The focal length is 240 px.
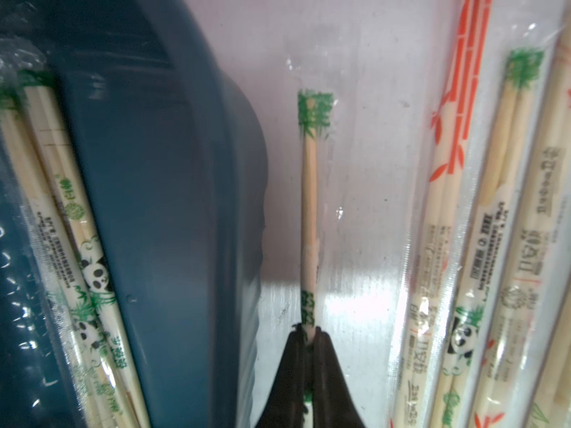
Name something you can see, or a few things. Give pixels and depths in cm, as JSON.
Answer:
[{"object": "storage box", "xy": [170, 185], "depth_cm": 11.4}]

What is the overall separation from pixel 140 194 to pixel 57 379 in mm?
127

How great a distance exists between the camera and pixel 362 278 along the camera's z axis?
0.107 m

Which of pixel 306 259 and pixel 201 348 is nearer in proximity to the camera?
pixel 306 259

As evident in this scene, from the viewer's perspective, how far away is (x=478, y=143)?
0.276ft

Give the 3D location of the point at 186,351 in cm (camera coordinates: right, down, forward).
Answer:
(-5.4, 7.0, 13.7)

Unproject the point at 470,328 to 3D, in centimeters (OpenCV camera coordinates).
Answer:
(8.3, 4.8, 10.1)

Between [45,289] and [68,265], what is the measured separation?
0.098 feet

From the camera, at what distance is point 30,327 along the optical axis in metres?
0.148

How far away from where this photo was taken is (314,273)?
90 millimetres

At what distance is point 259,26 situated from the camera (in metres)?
0.092

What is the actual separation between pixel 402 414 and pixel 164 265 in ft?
0.460

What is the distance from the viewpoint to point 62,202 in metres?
0.124

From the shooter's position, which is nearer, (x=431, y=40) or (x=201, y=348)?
(x=431, y=40)

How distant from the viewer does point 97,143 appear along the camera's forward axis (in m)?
0.116

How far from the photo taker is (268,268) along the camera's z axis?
0.117 m

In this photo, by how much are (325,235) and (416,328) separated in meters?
0.059
